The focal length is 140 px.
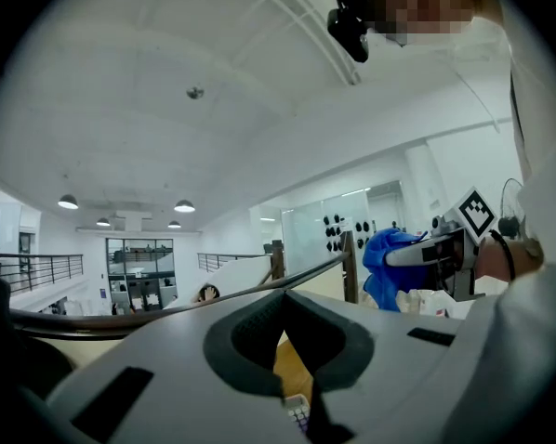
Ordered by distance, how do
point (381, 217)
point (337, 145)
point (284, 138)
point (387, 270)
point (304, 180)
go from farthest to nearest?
point (381, 217) → point (284, 138) → point (304, 180) → point (337, 145) → point (387, 270)

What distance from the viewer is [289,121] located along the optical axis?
238.1 centimetres

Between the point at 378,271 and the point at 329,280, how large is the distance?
36.15 inches

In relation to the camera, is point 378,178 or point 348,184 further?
point 348,184

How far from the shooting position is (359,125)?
1.522 m

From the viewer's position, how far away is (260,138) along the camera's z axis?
9.573 ft

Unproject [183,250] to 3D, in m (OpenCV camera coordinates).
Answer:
(-4.170, 1.255, 5.497)

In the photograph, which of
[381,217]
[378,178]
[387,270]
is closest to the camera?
[387,270]

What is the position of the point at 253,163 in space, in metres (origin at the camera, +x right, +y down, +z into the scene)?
(-0.567, -1.329, 3.043)

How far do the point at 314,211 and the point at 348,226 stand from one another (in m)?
1.102

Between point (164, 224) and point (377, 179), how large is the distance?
7.476 metres

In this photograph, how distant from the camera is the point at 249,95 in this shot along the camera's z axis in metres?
1.834

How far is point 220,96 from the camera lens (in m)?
1.794

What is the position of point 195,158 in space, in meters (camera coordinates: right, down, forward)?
(-2.083, -1.604, 3.084)

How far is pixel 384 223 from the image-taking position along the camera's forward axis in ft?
10.941

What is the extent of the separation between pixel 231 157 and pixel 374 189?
379.4 cm

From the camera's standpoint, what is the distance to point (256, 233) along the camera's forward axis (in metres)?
3.567

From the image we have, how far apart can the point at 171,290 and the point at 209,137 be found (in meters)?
5.741

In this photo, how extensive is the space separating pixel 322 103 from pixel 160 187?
4.734 metres

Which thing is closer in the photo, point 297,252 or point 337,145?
point 337,145

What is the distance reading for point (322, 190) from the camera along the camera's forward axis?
3.920 meters

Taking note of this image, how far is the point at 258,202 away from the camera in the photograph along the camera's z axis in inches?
123.11

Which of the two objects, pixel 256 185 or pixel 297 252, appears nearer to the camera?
pixel 256 185
